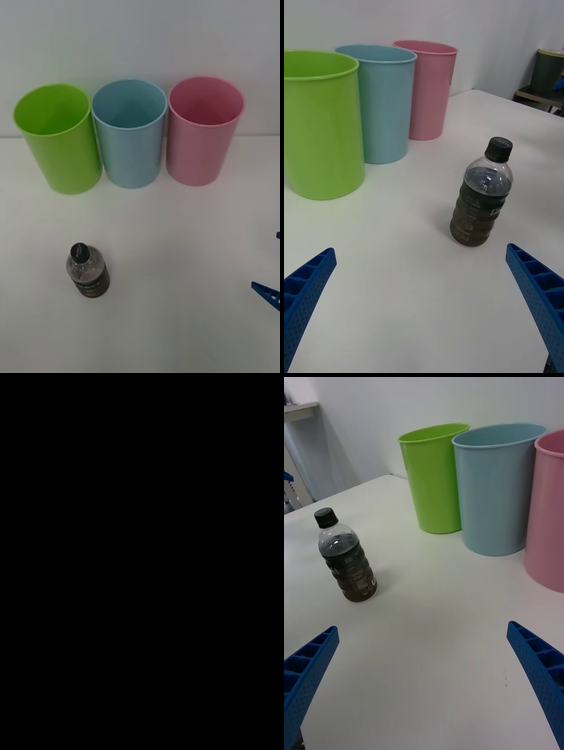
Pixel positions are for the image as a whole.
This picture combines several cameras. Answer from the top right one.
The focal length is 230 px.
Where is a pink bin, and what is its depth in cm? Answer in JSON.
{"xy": [427, 87], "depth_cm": 55.2}
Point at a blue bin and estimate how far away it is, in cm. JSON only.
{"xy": [384, 101], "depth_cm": 44.7}
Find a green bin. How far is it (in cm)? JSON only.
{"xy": [321, 125], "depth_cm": 34.3}
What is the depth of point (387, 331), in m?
0.28
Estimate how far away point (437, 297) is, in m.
0.31
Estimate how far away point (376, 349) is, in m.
0.26
